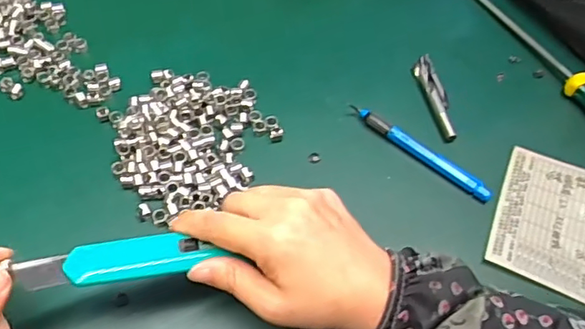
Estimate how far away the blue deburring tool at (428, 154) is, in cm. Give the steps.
Edges: (350, 106), (492, 197)
True span across the line of sight ≈ 12.8 cm
Span in pixels = √((492 - 350)² + (197 - 106)²) = 169 px
Focal length ≈ 540 px
Depth = focal length · true span / span in pixels = 540 · 12.8 / 169 = 40.9 cm
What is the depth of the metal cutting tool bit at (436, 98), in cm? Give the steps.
Edges: (418, 58), (455, 138)
True span across the line of sight ≈ 7.3 cm
Span in pixels = √((455 - 418)² + (138 - 58)²) = 88 px
Depth = focal length · true span / span in pixels = 540 · 7.3 / 88 = 44.8 cm
